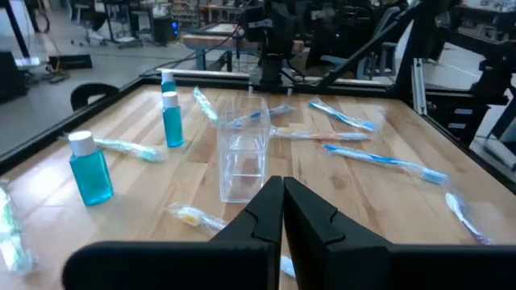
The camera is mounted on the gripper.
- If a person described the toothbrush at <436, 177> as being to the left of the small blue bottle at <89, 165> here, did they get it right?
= no
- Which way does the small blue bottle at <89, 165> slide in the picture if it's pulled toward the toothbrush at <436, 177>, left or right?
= right
